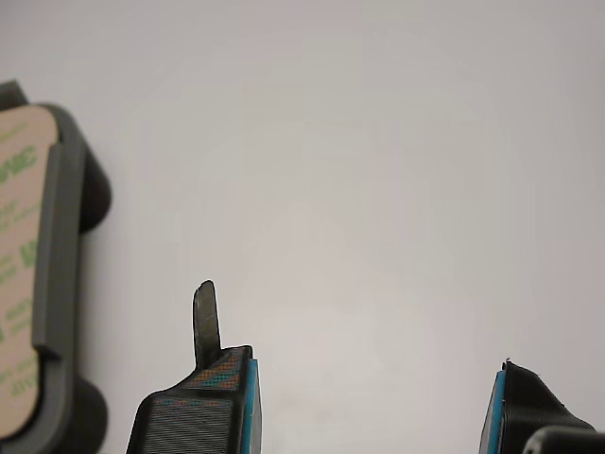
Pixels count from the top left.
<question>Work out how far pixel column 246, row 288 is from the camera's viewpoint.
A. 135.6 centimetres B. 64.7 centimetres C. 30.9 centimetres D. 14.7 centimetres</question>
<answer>C.</answer>
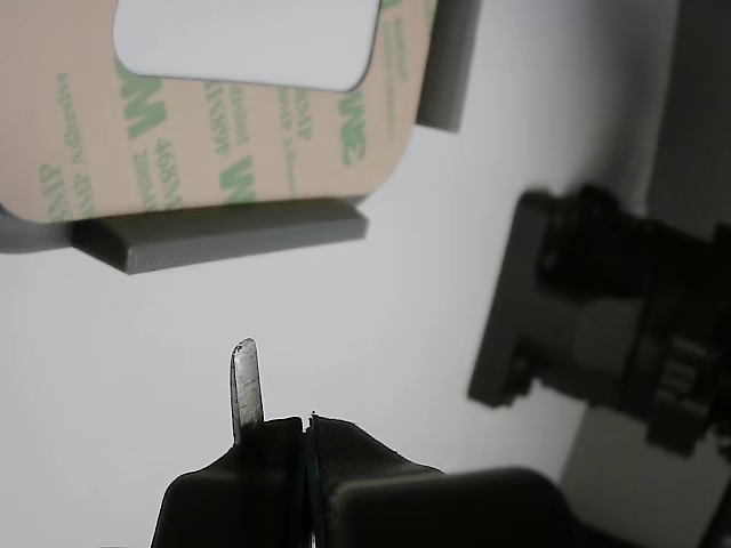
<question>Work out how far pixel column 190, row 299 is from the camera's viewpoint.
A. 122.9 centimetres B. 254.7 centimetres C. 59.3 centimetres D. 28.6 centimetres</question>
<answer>D.</answer>
